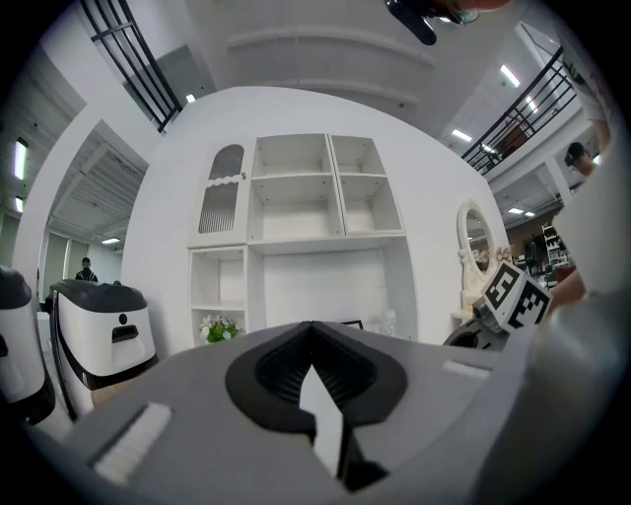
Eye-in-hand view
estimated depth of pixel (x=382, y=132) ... 111.8 centimeters
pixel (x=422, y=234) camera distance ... 89.6 centimeters
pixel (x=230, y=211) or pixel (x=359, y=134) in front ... Pixel (x=230, y=211)
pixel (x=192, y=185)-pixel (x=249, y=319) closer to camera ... Pixel (x=249, y=319)
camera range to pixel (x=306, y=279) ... 79.6 centimeters
